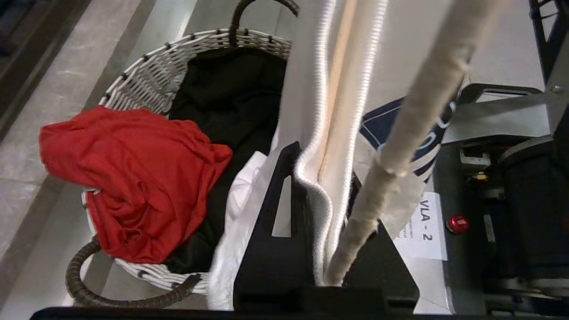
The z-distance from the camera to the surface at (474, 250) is 43.3 centimeters.
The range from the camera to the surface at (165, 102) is 50.4 centimeters.
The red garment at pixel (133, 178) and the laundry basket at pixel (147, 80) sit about 20.0 centimeters from each other.
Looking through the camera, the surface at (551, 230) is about 32.2 centimeters away.
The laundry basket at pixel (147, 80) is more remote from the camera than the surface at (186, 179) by 10.9 centimeters.
